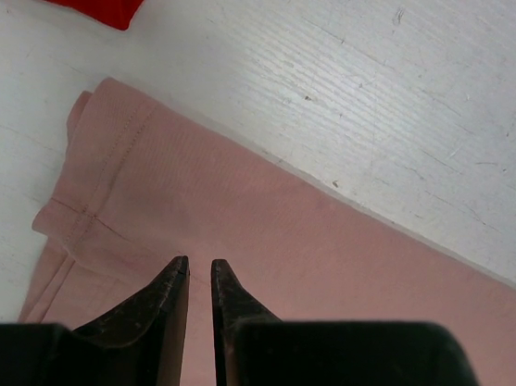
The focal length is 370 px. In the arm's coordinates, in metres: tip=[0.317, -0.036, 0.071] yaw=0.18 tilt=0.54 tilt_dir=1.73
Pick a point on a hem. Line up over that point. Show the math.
Hem: at (91, 218)
Where the gripper would land: (202, 222)
Gap right in the image ≈ -0.058 m
Gap up in the image ≈ 0.004 m
Image right, in the arm's axes = (cos(yaw), sin(yaw)) = (cos(0.18), sin(0.18)) = (0.984, 0.179)
Image up, in the arm's axes = (-sin(yaw), cos(yaw)) = (-0.179, 0.984)
Move = gap right · image right + gap up · image up = -0.058 · (0.984, 0.179) + 0.004 · (-0.179, 0.984) = (-0.058, -0.006) m
Goal = tip + move = (0.317, -0.036) + (-0.058, -0.006) = (0.259, -0.042) m
Distance to move = √((-0.058)² + (-0.006)²) = 0.058 m
Lined up to begin with (within 0.02 m)? 0.058 ≥ 0.02, so no
